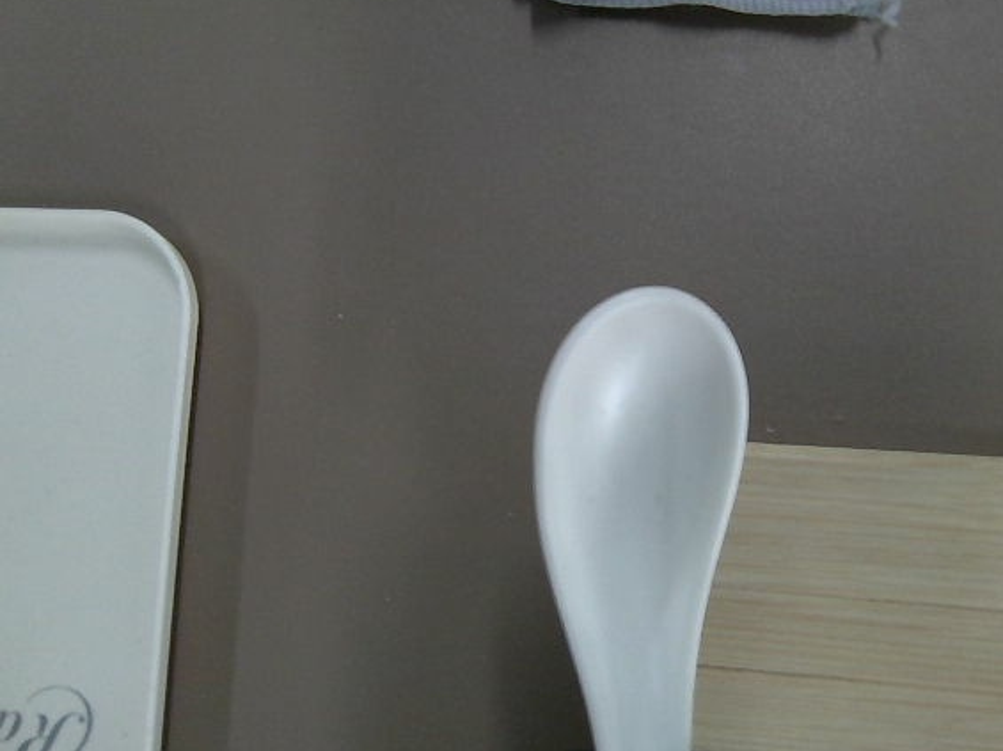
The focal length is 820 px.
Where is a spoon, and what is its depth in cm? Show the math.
Pixel: (645, 400)
Edge pixels: (538, 521), (719, 547)
Apparent size = sqrt((719 - 538)^2 + (547 - 521)^2) = 183 px
Physical size: about 3.4 cm
Distance from the camera = focal length * physical size / apparent size = 820 * 3.4 / 183 = 15.2 cm
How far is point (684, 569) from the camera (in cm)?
15.2
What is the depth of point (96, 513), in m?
0.274
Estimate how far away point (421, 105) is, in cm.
27.3
